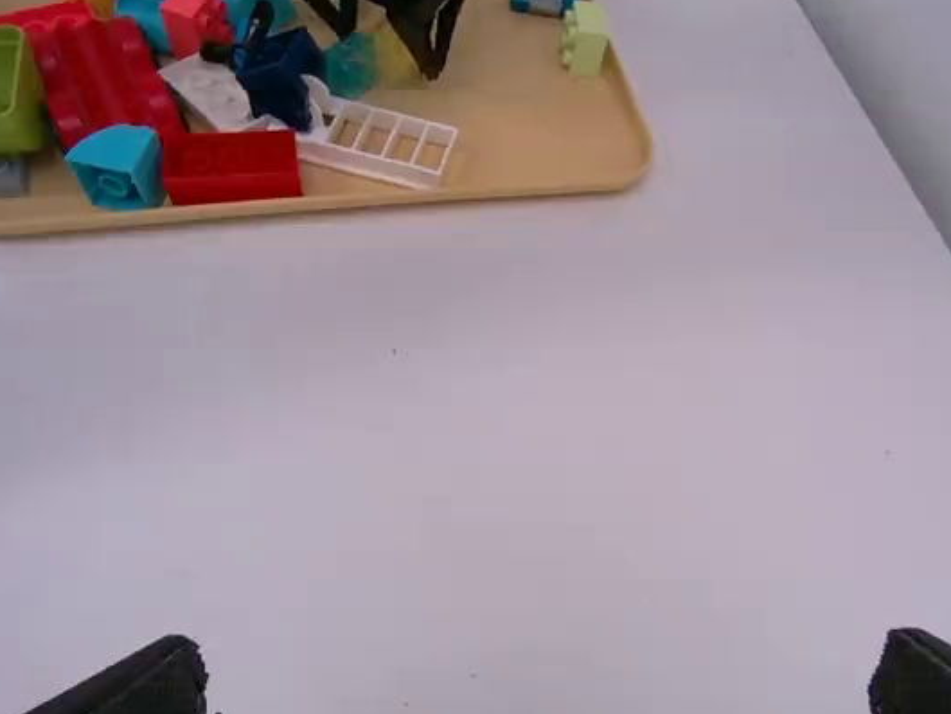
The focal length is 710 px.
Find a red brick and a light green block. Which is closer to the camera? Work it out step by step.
Red brick: pixel (232, 168), depth: about 34.9 cm
Light green block: pixel (583, 40), depth: about 43.4 cm
Depths: 34.9 < 43.4
Answer: red brick
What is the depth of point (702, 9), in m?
0.518
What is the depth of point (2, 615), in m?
0.267
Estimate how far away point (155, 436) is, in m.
0.307
